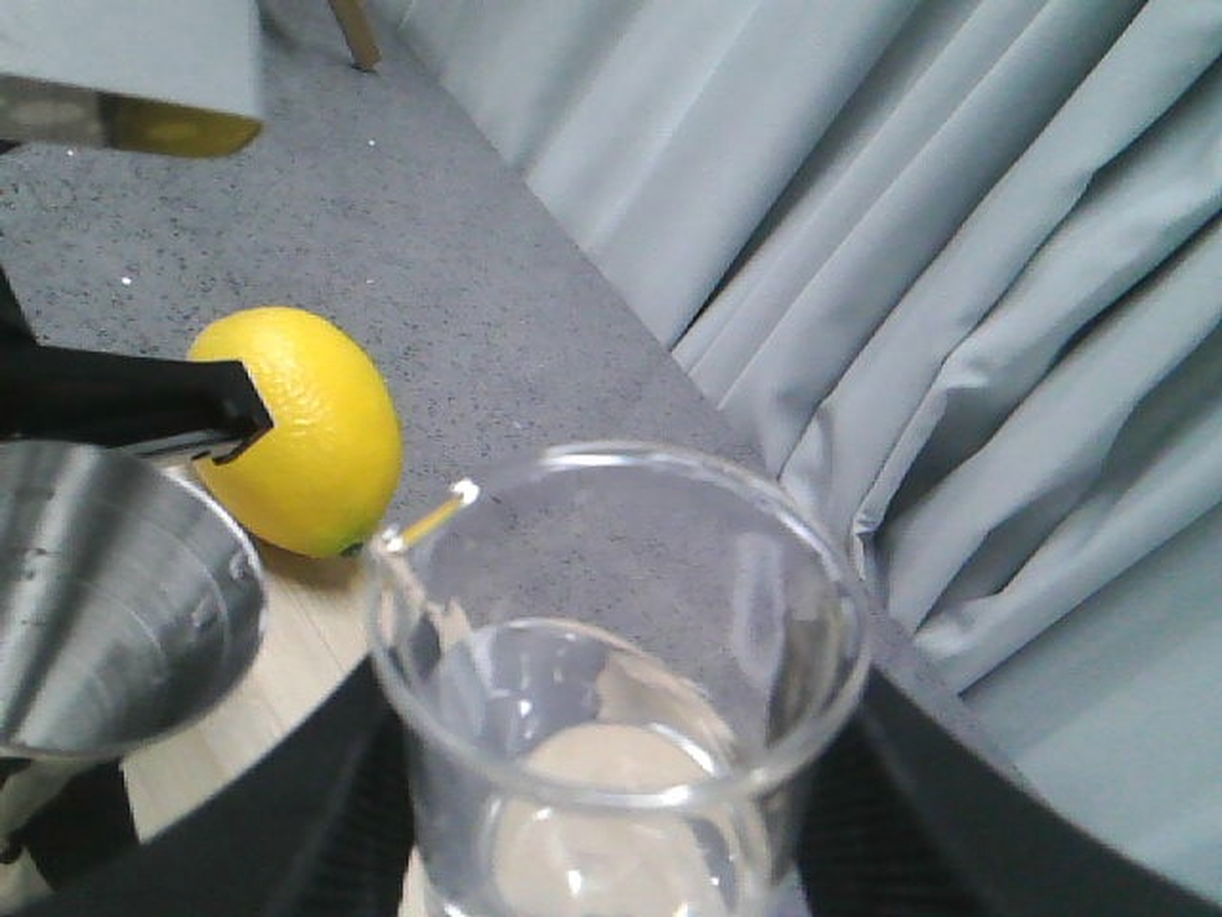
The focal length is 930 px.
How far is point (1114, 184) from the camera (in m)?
0.476
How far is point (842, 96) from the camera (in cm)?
58.2
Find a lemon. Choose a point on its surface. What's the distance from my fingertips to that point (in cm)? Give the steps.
Where the fingertips would meet: at (623, 692), depth: about 11.7 cm
Lemon: at (312, 488), depth: about 28.3 cm
Ahead = object depth - fingertip depth = 28.3 - 11.7 = 16.6 cm
Right of the fingertips: about -9.3 cm
Down from the fingertips: about -1.7 cm
Total distance = sqrt(ahead^2 + right^2 + down^2) = sqrt(16.6^2 + (-9.3)^2 + (-1.7)^2) = 19.1 cm
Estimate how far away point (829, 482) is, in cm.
59.9
